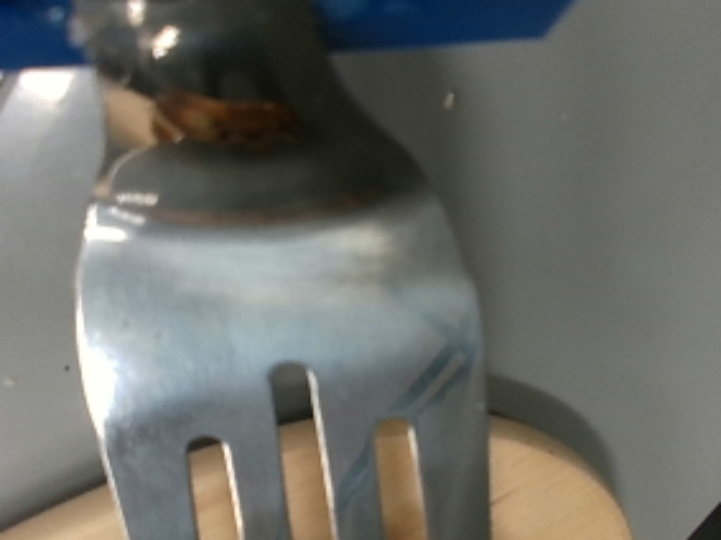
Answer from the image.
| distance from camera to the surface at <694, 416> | 17 cm. |
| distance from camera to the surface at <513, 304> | 15 cm. |
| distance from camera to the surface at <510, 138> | 13 cm. |
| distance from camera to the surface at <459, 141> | 13 cm. |
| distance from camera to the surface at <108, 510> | 13 cm. |
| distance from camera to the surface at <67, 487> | 14 cm. |
